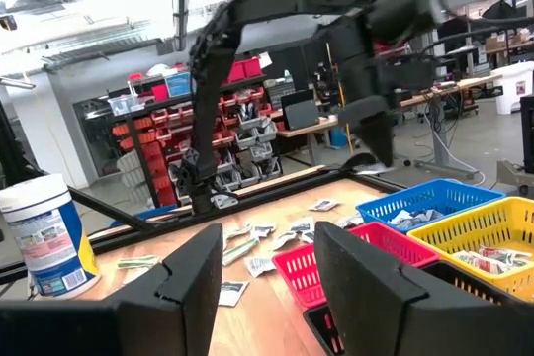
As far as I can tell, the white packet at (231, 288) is 46 cm from the camera.
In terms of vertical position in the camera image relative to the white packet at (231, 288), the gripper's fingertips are further up.
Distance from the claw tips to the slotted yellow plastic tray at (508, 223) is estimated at 43 cm.
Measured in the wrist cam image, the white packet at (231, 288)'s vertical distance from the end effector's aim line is 25 cm down.
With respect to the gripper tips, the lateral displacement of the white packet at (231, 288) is 2 cm left.
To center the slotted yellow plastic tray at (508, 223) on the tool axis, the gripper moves 32 cm right and 13 cm down.
